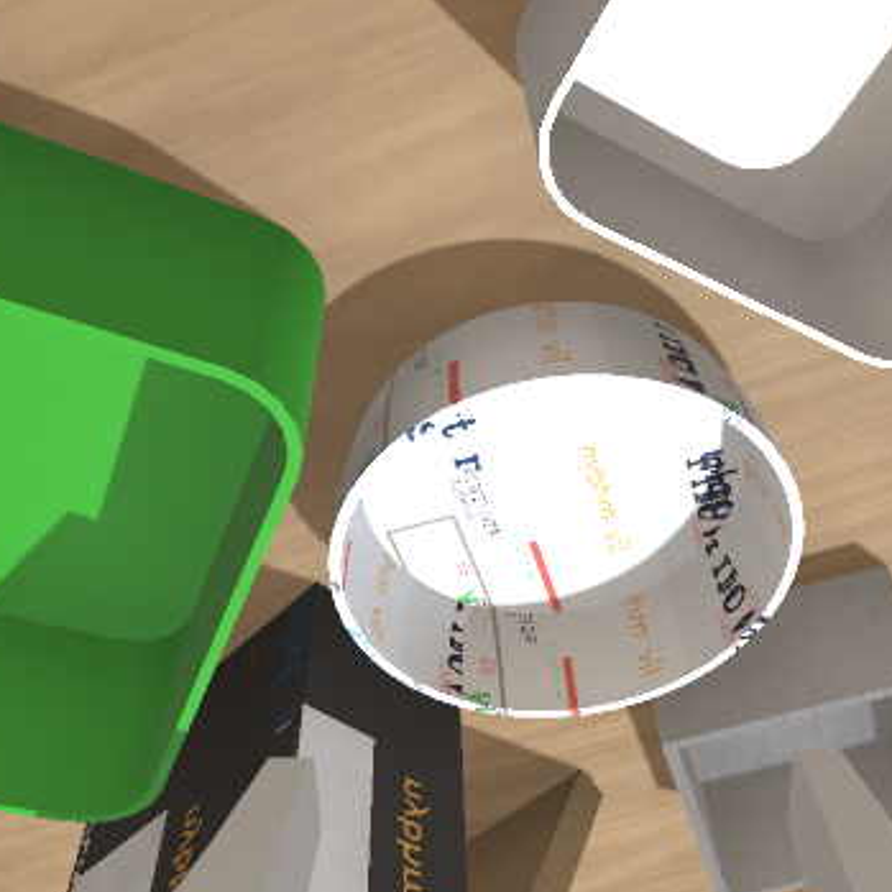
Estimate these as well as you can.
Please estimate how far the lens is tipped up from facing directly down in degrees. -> 39
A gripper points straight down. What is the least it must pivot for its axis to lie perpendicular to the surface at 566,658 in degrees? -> 85
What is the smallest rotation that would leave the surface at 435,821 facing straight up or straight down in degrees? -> 90
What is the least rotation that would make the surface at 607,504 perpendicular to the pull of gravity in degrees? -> 0
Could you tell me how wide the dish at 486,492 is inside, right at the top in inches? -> 4.8
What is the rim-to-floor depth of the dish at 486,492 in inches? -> 1.4
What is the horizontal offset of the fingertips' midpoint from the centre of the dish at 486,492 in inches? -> 4.4
